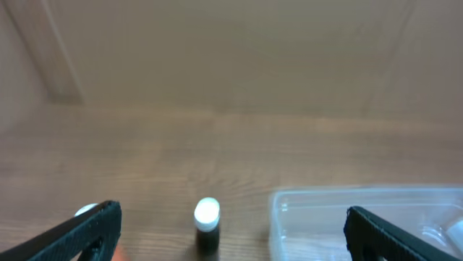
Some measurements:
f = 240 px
Q1. From the jaws, how far left or right is the white cap seen at (x=207, y=206) (meters)? A rough figure will do.
A1. Left 0.03 m

